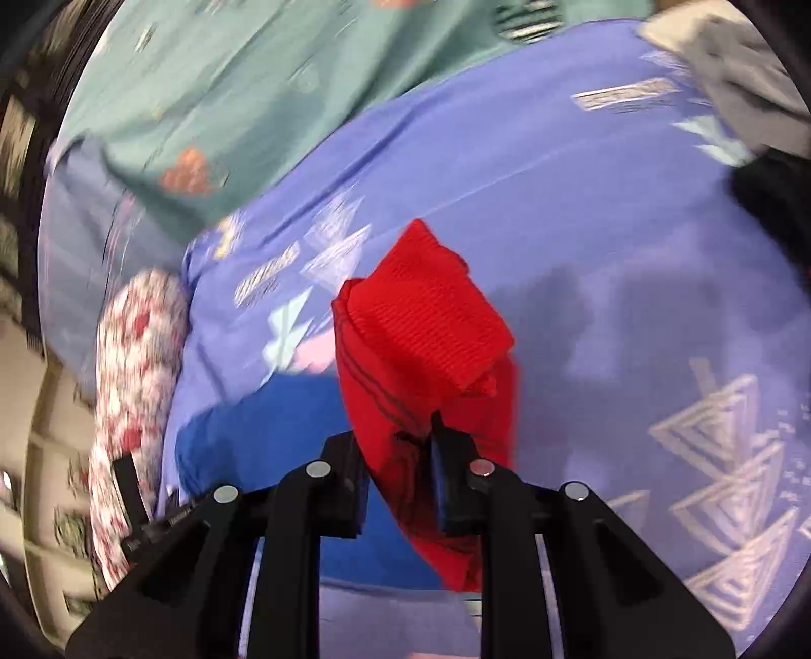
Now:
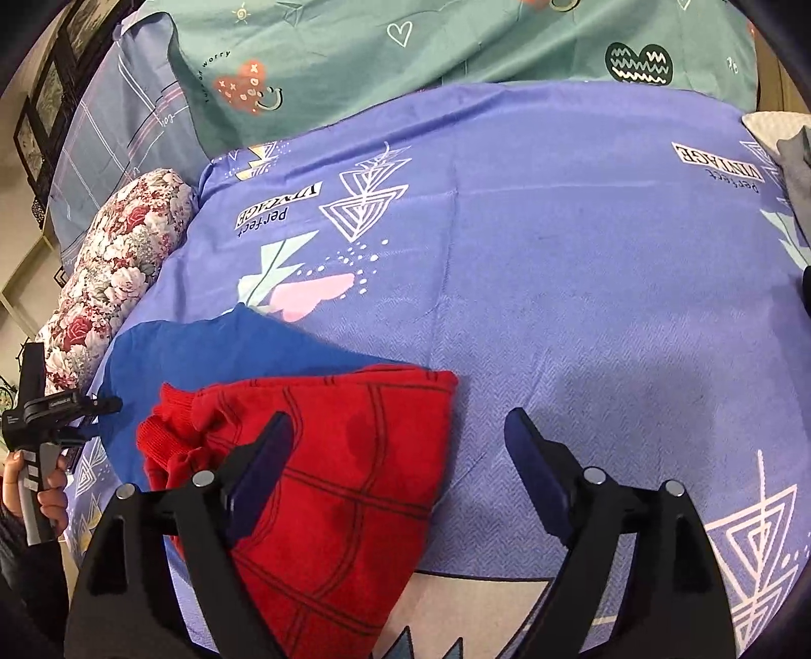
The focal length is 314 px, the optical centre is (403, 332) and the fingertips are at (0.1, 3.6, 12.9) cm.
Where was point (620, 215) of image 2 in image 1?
[551, 185]
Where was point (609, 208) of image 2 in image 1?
[540, 184]
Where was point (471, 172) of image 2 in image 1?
[417, 194]
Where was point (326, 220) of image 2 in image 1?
[315, 276]
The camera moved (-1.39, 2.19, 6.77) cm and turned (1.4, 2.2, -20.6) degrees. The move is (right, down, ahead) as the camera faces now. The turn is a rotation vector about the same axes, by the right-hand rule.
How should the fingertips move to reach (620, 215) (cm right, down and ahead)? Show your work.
Match in image 1: (551, 185)
Lens distortion: too large to triangulate
Estimated depth ≈ 19.3 cm
Right of the camera ≈ 17.4 cm
Down from the camera ≈ -9.4 cm
From the fingertips = (right, down, depth) - fingertips = (17.4, -9.4, 19.3) - (0.1, 3.6, 12.9) = (17.3, -13.0, 6.4) cm
Between the fingers? no
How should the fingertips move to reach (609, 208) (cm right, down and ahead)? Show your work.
Match in image 1: (540, 184)
Lens distortion: too large to triangulate
Estimated depth ≈ 20.0 cm
Right of the camera ≈ 16.8 cm
Down from the camera ≈ -10.1 cm
From the fingertips = (right, down, depth) - fingertips = (16.8, -10.1, 20.0) - (0.1, 3.6, 12.9) = (16.7, -13.7, 7.1) cm
Between the fingers? no
